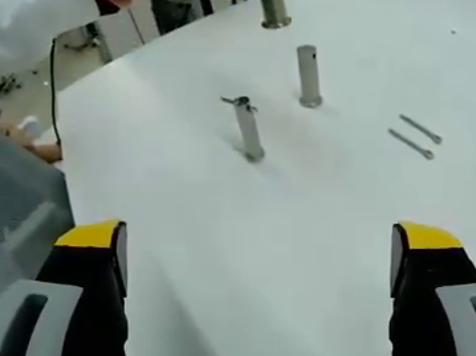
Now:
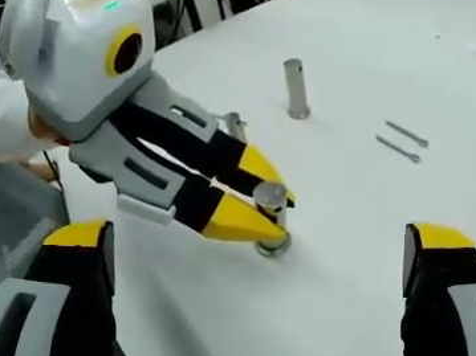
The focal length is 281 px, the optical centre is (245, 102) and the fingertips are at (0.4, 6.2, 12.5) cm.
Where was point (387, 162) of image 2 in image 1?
[400, 157]
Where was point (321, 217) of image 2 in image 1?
[329, 210]
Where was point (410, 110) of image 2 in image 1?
[424, 105]
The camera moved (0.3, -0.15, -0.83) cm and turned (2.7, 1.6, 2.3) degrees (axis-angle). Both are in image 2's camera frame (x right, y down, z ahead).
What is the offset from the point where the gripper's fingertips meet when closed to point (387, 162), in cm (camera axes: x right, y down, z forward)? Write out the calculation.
In image 1: (400, 157)
Lens distortion: too large to triangulate
Estimated depth ~ 22.9 cm
Right of the camera ~ 12.9 cm
Down from the camera ~ 5.4 cm
Offset = (right, down, depth) - fingertips = (12.9, 5.4, 22.9) - (0.4, 6.2, 12.5) = (12.5, -0.8, 10.4) cm
Between the fingers? no
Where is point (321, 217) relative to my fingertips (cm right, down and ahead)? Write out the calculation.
In image 1: (329, 210)
Lens distortion: too large to triangulate
Estimated depth ~ 20.1 cm
Right of the camera ~ 5.9 cm
Down from the camera ~ 9.0 cm
Offset = (right, down, depth) - fingertips = (5.9, 9.0, 20.1) - (0.4, 6.2, 12.5) = (5.5, 2.8, 7.6) cm
Between the fingers? no
